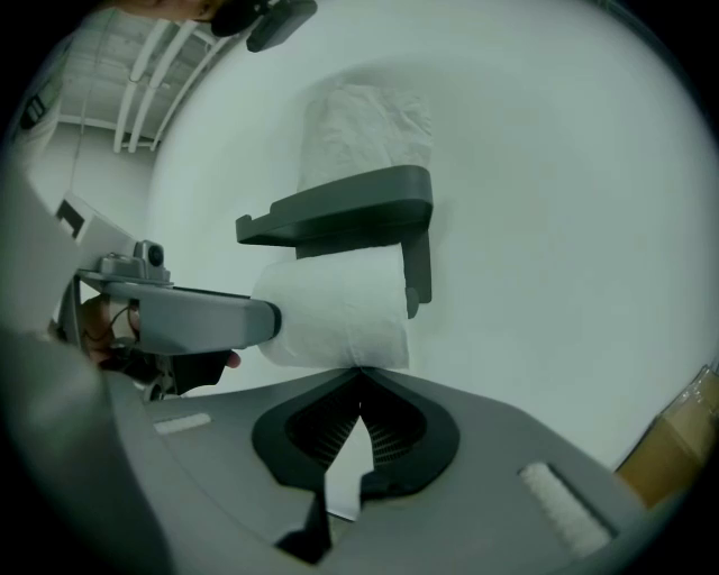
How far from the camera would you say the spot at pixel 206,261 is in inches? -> 12.1 inches.
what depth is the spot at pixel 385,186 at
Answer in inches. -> The depth is 3.2 inches.
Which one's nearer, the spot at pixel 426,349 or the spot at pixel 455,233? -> The spot at pixel 455,233, by the look of it.
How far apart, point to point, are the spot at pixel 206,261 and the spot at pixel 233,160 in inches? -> About 9.0 inches, straight-line.
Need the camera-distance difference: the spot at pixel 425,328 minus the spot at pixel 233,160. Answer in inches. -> Approximately -2.6 inches.
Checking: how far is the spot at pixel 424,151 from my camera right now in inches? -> Estimated at 4.2 inches.
